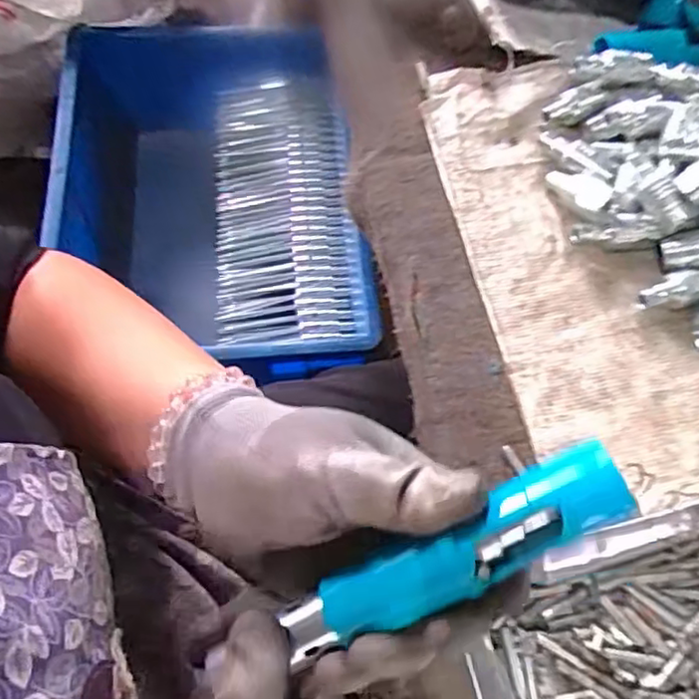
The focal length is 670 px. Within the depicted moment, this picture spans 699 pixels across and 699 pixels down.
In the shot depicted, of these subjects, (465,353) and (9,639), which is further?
(465,353)

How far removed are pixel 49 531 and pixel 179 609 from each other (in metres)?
0.160

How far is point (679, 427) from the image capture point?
0.371 metres

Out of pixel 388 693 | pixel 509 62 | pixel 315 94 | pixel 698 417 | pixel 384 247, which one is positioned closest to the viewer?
pixel 698 417

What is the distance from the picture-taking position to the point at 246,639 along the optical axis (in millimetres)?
246

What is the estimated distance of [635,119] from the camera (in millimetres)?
426

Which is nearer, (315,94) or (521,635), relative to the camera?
(521,635)

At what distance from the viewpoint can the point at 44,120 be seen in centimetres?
84.4

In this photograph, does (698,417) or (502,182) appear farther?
(502,182)

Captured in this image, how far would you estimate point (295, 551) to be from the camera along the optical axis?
27.5 cm

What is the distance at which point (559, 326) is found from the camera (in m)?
0.393

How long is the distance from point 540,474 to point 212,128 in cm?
66.4

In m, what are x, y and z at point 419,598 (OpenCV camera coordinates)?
(0.026, 0.093, 0.247)

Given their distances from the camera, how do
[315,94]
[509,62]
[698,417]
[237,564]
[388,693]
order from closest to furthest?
1. [237,564]
2. [698,417]
3. [509,62]
4. [315,94]
5. [388,693]

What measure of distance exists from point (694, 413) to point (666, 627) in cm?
12.2

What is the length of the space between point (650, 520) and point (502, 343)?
121 mm

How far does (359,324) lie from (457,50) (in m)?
0.248

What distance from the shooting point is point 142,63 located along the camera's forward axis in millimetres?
737

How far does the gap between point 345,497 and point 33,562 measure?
0.403ft

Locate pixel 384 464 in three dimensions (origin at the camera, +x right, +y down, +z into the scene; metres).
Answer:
(0.013, 0.043, 0.246)

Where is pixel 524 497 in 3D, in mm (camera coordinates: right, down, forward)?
(63, 53, 241)

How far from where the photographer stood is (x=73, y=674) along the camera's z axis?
25.3 centimetres

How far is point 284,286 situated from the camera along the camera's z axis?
668mm
